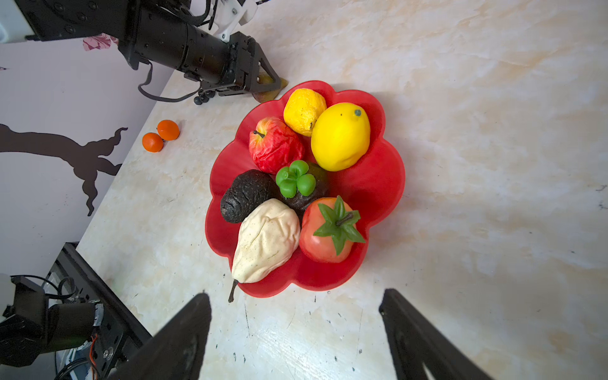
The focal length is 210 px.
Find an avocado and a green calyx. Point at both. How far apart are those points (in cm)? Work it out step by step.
Avocado: pixel (254, 187), depth ≈ 26.1 cm
Green calyx: pixel (340, 219), depth ≈ 19.0 cm
Gap in the image plane ≈ 9.4 cm
Depth gap = 26.1 - 19.0 = 7.1 cm
Distance = √(gap in the image plane² + depth gap²) = √(9.4² + 7.1²) = 11.8 cm
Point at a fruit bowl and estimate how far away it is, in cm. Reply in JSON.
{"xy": [370, 185], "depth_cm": 23.7}
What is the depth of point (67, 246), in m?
0.546
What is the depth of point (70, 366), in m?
0.374
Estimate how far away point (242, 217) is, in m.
0.257
